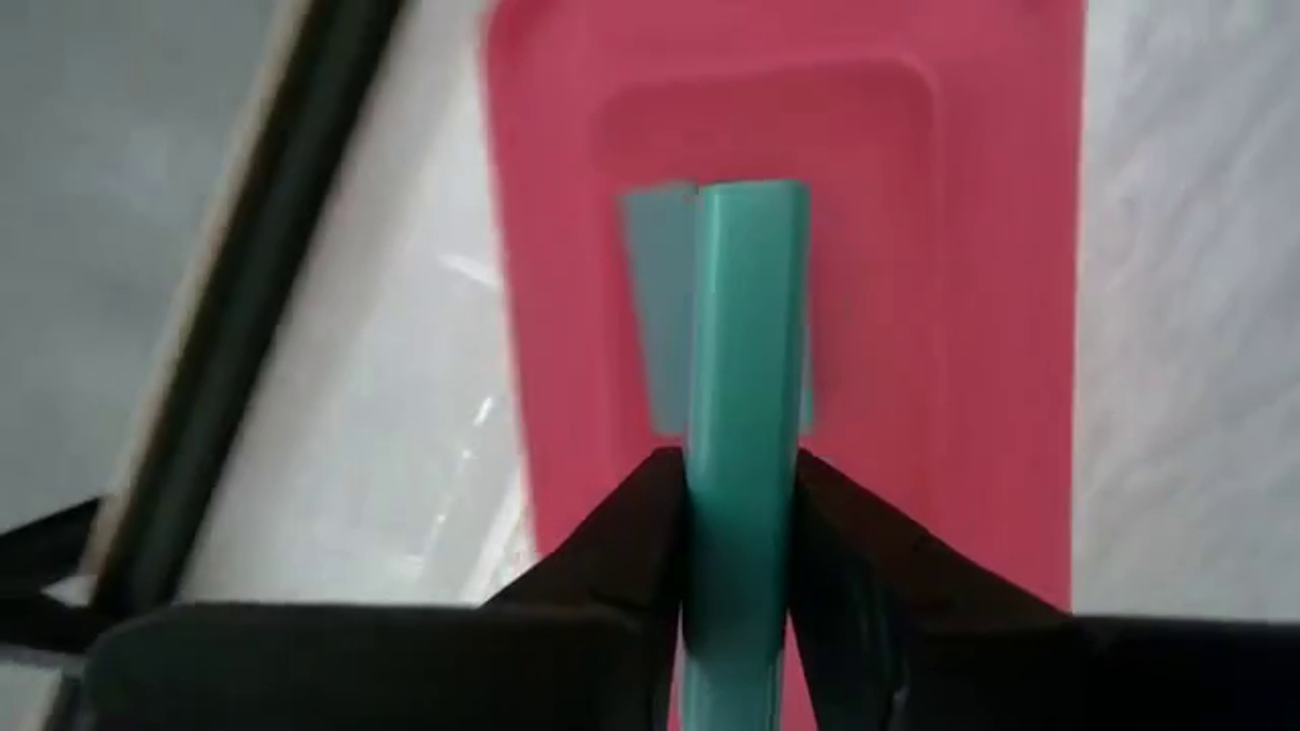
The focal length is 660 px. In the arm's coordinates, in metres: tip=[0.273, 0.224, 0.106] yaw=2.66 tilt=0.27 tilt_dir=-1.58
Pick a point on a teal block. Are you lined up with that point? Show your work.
Teal block: pixel (746, 323)
Spot straight below the gripper: (716, 486)
Offset right in the image ≈ 0.004 m
Offset up in the image ≈ 0.028 m
Image right, in the arm's axes = (cos(yaw), sin(yaw)) = (cos(2.66), sin(2.66)) = (-0.886, 0.463)
Image up, in the arm's axes = (-sin(yaw), cos(yaw)) = (-0.463, -0.886)
Move = offset right × image right + offset up × image up = 0.004 × (-0.886, 0.463) + 0.028 × (-0.463, -0.886) = (-0.017, -0.023) m
Target = tip + move = (0.273, 0.224) + (-0.017, -0.023) = (0.256, 0.201) m
Distance to move = √((-0.017)² + (-0.023)²) = 0.029 m
Lined up (within 0.02 m)? 0.029 ≥ 0.02, so no
